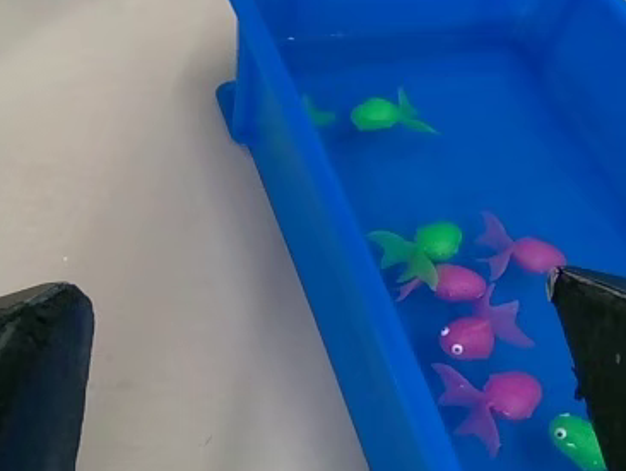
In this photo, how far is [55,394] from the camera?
76 millimetres

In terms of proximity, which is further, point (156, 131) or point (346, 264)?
point (156, 131)

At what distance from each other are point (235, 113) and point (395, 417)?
0.170 metres

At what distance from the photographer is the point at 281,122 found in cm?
26.6

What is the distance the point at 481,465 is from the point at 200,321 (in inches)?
5.08

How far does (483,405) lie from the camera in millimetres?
275

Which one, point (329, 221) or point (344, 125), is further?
point (344, 125)

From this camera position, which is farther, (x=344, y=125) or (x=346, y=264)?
(x=344, y=125)

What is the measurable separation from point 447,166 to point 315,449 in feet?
0.526

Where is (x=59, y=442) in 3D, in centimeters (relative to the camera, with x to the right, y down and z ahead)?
(-3.0, 2.4, 7.7)

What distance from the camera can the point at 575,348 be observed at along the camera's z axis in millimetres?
95

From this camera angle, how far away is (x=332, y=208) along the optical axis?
0.774ft

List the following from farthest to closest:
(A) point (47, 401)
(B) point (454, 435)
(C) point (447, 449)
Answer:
(B) point (454, 435) → (C) point (447, 449) → (A) point (47, 401)

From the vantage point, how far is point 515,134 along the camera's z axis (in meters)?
0.369

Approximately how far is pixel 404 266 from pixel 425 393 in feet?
0.345

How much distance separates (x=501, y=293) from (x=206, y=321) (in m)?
0.133

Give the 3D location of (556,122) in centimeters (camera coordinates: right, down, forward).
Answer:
(13.6, -6.3, 38.1)

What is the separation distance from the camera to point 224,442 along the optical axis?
10.40 inches

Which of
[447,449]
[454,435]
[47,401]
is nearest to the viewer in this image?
[47,401]

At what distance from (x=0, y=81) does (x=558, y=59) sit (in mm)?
305

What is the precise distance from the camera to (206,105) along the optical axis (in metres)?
0.355

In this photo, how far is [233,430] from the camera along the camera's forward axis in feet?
0.876

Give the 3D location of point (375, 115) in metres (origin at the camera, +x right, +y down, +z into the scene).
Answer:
(0.032, -0.062, 0.346)
